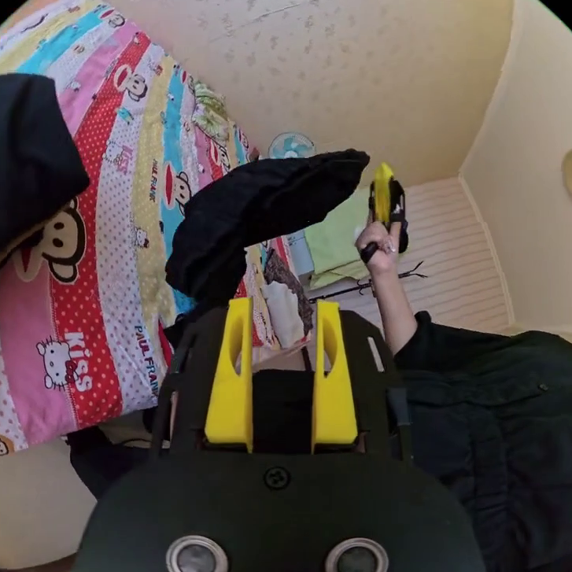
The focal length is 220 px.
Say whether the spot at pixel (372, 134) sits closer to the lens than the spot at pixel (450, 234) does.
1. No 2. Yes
2
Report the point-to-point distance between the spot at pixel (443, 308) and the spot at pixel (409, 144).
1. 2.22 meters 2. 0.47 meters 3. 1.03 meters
1
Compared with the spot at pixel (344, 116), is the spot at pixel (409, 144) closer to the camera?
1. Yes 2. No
2
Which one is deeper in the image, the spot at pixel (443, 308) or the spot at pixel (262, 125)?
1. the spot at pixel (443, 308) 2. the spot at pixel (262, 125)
1
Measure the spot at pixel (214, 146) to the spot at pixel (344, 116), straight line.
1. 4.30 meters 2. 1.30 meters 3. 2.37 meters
2
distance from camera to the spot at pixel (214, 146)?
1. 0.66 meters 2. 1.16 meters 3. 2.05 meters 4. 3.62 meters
2
